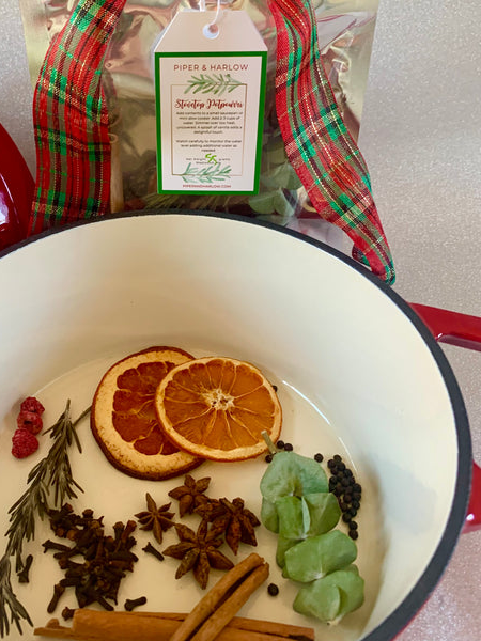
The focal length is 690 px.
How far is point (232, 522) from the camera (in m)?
0.313
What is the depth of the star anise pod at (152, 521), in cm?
31.9
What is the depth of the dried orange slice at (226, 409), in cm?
34.2
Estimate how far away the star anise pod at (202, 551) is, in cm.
30.1
